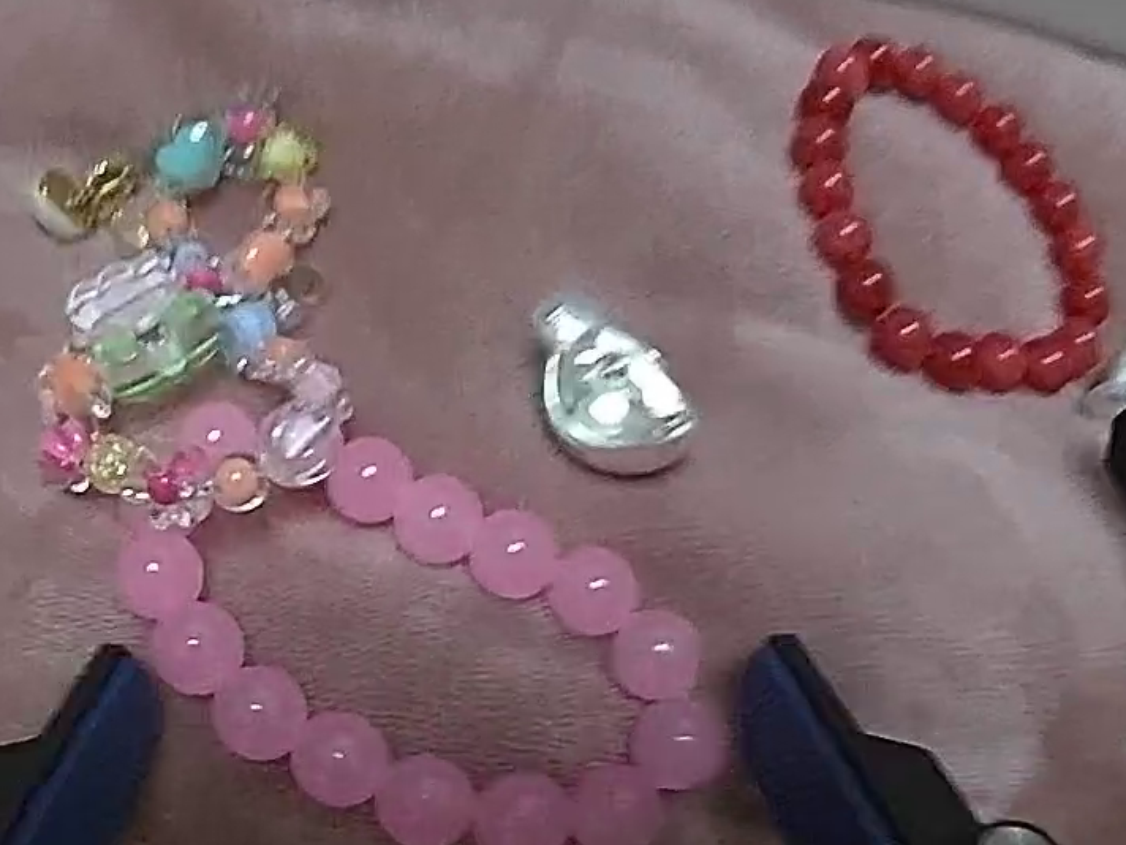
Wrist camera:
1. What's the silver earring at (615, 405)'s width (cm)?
2.3 cm
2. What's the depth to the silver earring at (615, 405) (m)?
0.132 m
